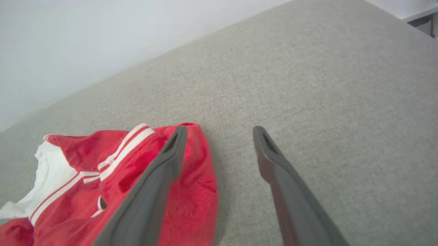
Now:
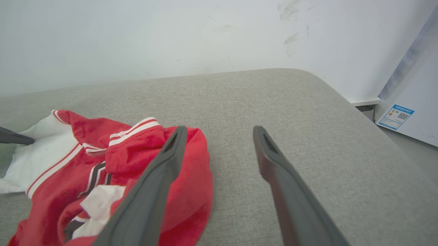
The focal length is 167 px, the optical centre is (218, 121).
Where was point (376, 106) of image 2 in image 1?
[434, 15]
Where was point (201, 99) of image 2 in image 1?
[203, 74]
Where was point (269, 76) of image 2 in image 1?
[287, 15]
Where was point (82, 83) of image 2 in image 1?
[88, 83]
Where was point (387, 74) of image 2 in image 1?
out of view
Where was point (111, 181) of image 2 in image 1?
hidden
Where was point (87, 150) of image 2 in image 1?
[84, 181]
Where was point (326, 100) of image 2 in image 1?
[377, 30]
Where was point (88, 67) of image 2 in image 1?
[86, 65]
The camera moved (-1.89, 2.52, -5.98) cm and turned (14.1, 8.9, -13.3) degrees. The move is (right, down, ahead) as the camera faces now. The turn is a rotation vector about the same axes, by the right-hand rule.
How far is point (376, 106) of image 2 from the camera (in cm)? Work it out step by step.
Match in image 1: (434, 15)
Lens distortion: too large to triangulate
Depth by eye: about 80.2 cm
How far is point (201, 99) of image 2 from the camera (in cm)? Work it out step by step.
Match in image 1: (203, 74)
Lens distortion: small
Corrected for the turn = (203, 74) rotated by (-14.1, -8.9, 13.3) degrees = (184, 110)
Parallax in x = 184 - 201 = -17 px
Pixels from centre = 184 - 218 = -34 px
Depth = (focal length * move right - pixels from centre * move ahead) / parallax = (167 * (-1.89) - (-34) * (-5.98)) / (-17) = (-315.63 - 203.32) / (-17) = -518.95 / (-17) = 30.5 cm
